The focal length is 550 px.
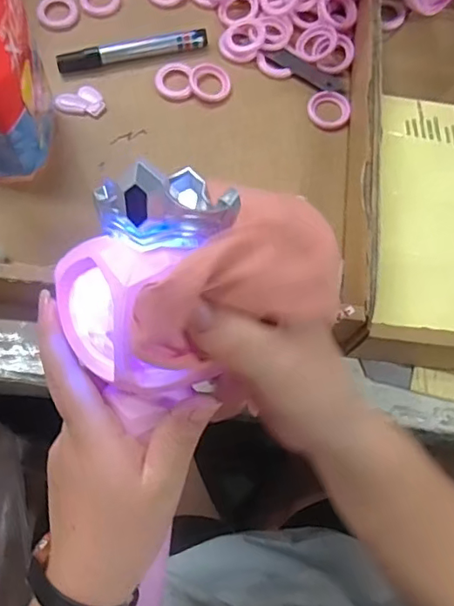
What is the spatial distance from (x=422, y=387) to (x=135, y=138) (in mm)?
315

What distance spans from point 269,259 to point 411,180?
0.934 ft

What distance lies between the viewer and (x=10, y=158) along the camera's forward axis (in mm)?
422

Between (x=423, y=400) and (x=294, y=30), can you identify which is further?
(x=294, y=30)

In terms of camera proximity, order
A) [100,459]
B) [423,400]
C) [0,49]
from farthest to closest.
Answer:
[423,400] > [0,49] > [100,459]

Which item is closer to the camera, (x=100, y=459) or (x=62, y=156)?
(x=100, y=459)

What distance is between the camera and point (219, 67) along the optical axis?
19.96 inches

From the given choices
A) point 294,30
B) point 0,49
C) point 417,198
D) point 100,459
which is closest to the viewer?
point 100,459

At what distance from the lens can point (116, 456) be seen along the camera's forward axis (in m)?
0.249

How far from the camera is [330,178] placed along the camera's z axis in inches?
18.88

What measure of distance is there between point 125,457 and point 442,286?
305mm

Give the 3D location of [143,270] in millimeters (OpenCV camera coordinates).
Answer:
(-37, -14, 239)

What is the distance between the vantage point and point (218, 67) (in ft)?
1.662

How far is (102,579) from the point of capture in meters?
0.245

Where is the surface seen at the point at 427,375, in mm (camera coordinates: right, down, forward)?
(153, 57, 426)

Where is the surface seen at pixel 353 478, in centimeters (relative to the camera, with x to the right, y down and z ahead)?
(6.8, 9.5, 29.1)

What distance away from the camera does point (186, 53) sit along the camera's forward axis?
0.509 meters

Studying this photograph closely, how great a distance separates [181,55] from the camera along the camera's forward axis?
50.8 cm

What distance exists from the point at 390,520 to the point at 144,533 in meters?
0.140

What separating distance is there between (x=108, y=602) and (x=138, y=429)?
82 millimetres

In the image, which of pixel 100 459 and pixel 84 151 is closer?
pixel 100 459

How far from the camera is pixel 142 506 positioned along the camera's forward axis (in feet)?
0.822

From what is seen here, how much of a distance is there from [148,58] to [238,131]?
107 mm
